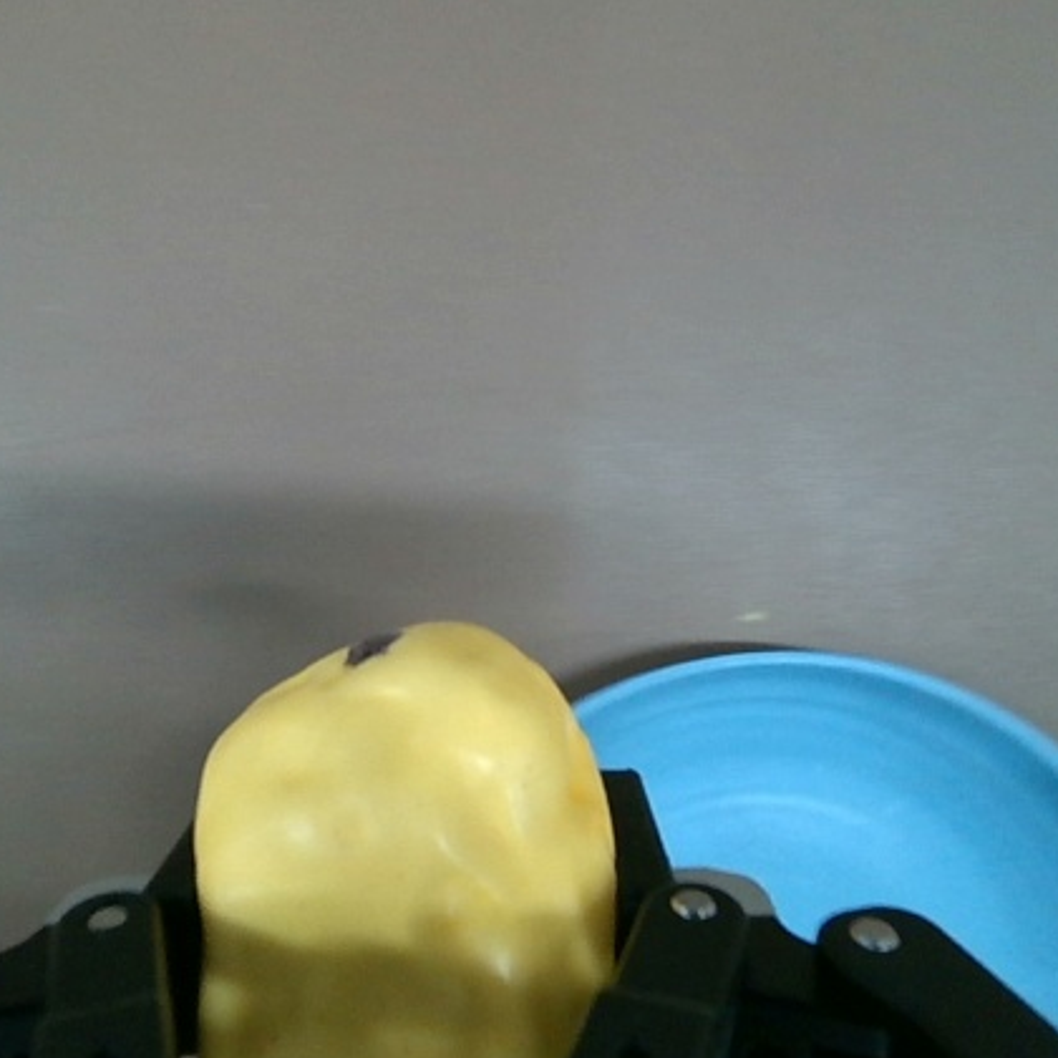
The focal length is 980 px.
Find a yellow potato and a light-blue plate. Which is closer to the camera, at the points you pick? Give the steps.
Yellow potato: at (406, 870), depth ≈ 12.4 cm
Light-blue plate: at (845, 782), depth ≈ 24.2 cm
Comparison: 12.4 < 24.2
Closer to the camera: yellow potato
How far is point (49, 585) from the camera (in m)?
0.264
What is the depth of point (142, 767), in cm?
25.9
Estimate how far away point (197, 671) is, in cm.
26.0
